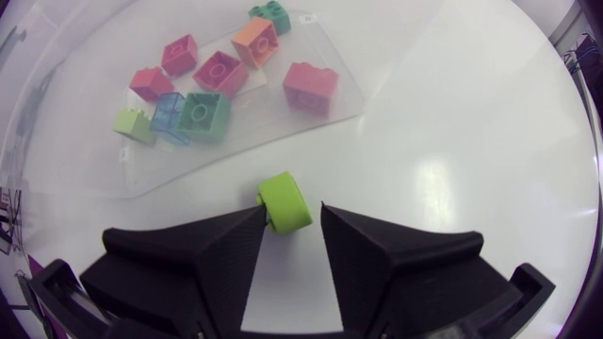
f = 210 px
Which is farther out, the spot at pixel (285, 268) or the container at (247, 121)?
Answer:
The container at (247, 121)
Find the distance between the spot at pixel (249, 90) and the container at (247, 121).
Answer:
0.027 meters
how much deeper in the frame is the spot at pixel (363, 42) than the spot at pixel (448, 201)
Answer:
0.045 meters
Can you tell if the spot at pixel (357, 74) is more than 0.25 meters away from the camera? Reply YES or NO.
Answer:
NO
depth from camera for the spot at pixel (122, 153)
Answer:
0.170 meters
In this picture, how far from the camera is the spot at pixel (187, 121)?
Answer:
0.144 meters
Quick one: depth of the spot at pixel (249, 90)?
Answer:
0.167 meters
